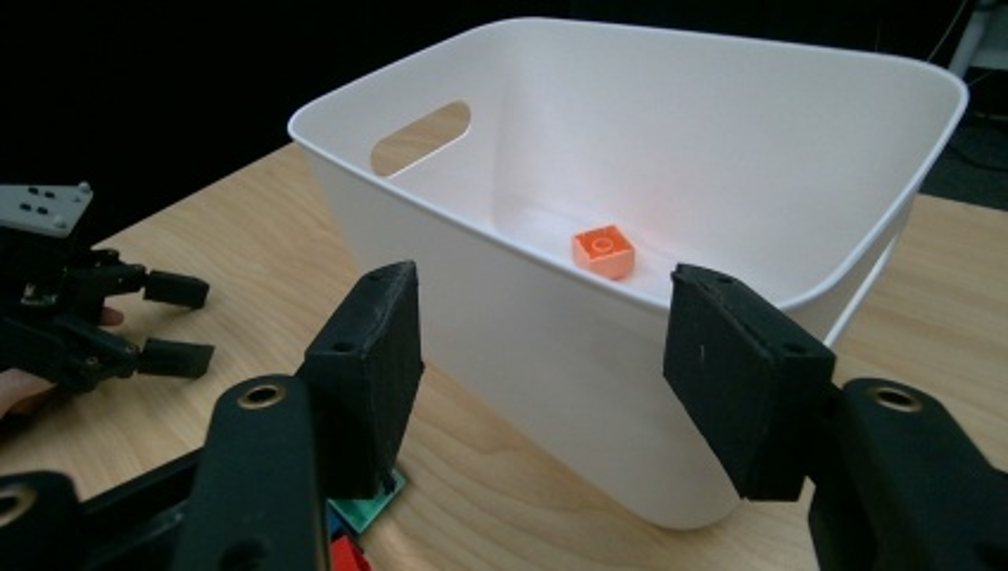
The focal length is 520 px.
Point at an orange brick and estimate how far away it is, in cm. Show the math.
Location: (602, 251)
Edges: (574, 252), (633, 252)
Size in the image = 633 − 574 = 59 px
Physical size ≈ 3.8 cm
Depth = focal length × physical size / size in the image = 520 × 3.8 / 59 = 33.5 cm
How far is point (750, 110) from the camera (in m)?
0.26
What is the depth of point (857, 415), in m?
0.06
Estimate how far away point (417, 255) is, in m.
0.22
